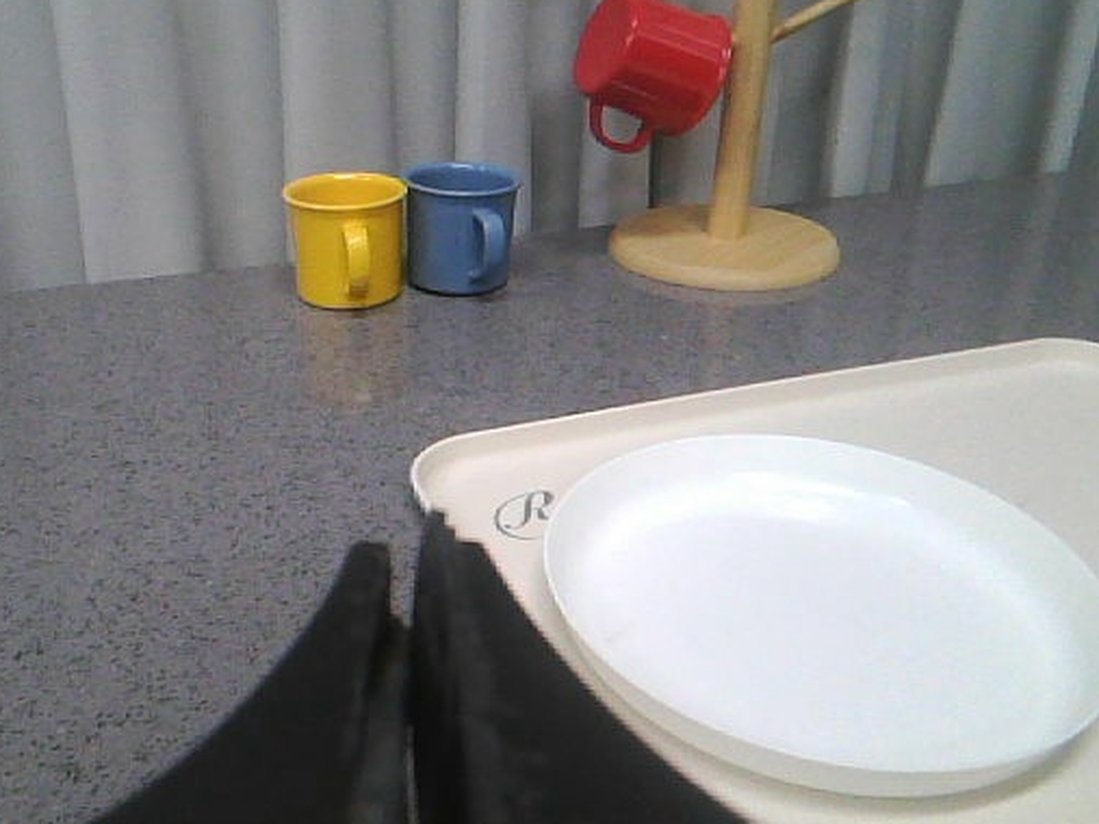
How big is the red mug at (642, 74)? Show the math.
Physical size ~ 9.1 cm
Endpoints: (576, 54), (717, 98)
Size in the image = sqrt((717 - 576)**2 + (98 - 54)**2) = 148 px
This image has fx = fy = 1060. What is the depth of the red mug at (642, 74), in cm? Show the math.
Depth = focal length * physical size / size in the image = 1060 * 9.1 / 148 = 65.2 cm
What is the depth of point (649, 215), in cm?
76.9
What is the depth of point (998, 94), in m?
0.849
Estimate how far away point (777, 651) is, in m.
0.353
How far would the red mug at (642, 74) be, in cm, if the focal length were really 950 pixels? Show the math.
Depth = focal length * physical size / size in the image = 950 * 9.1 / 148 = 58.4 cm
